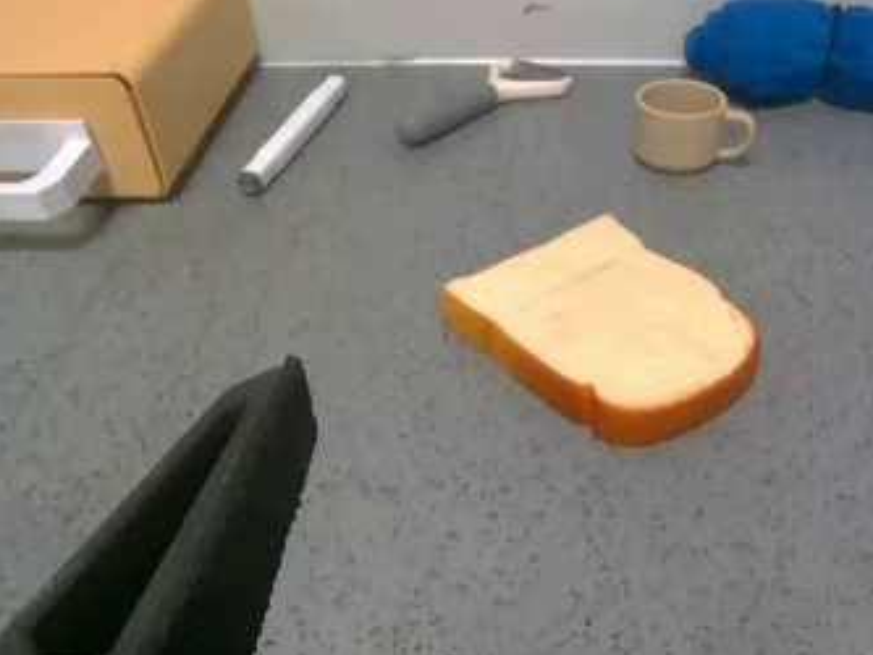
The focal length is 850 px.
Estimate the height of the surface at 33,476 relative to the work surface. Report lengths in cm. 0.0
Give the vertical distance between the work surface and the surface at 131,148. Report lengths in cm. 3.8
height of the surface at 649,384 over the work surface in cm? 1.9
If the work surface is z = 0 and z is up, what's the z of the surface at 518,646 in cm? 0.0
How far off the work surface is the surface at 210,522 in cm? 18.8
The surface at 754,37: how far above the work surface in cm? 4.3
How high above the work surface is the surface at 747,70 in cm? 2.4
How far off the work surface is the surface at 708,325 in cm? 2.0
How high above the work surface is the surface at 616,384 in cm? 1.9
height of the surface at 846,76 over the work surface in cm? 2.3
